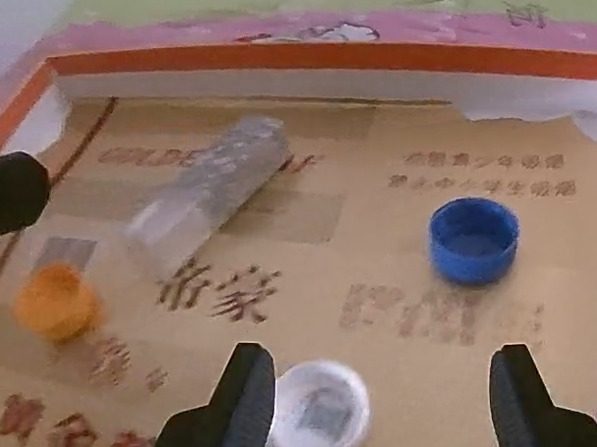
I need the white cap at [324, 400] at the blue cap at [471, 236]. Do I move it left or right in the picture?
right
The blue cap at [471, 236] narrower than 1.5 cm? Reply YES or NO.
NO
Compared to the blue cap at [471, 236], which way vertically is the white cap at [324, 400] in the image, down or up?
down
